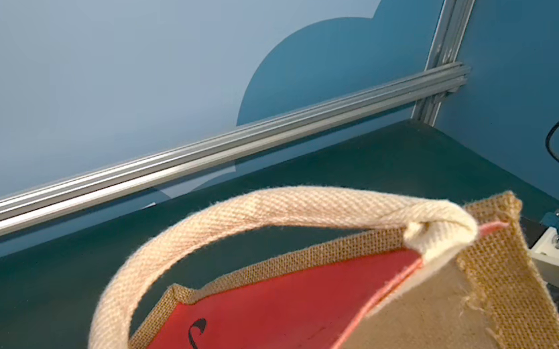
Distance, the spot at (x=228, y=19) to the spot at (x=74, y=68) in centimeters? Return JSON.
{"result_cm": 20.3}
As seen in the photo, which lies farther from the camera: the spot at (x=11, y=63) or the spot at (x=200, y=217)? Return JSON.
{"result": "spot at (x=11, y=63)"}
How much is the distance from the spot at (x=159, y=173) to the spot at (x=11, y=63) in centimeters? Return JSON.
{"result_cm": 20.7}
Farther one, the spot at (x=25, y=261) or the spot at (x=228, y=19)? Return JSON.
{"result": "spot at (x=228, y=19)"}
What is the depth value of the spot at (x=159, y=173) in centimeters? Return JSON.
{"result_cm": 60.7}
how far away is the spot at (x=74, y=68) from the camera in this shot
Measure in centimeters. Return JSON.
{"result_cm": 53.1}
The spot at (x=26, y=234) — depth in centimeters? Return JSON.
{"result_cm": 54.1}
